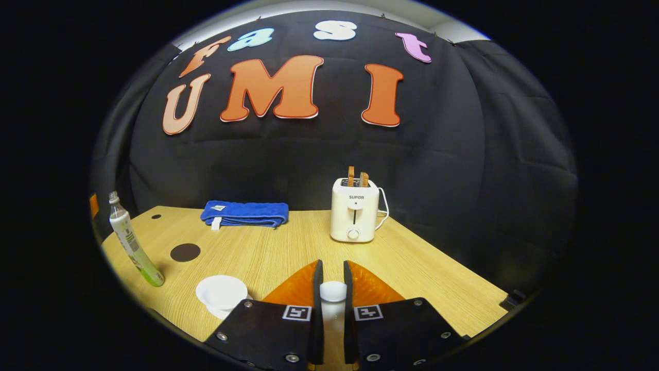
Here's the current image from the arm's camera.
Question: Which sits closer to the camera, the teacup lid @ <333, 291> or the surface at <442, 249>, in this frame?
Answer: The teacup lid @ <333, 291>, it seems.

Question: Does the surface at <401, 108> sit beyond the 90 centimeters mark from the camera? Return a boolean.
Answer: false

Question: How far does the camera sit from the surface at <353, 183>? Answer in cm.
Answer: Looks like 50.9 centimeters.

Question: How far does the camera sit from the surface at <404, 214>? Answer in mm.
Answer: 720 millimeters.

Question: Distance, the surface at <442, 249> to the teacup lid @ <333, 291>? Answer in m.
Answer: My estimate is 0.827 meters.

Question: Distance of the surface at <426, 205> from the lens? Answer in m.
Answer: Estimated at 0.665 meters.

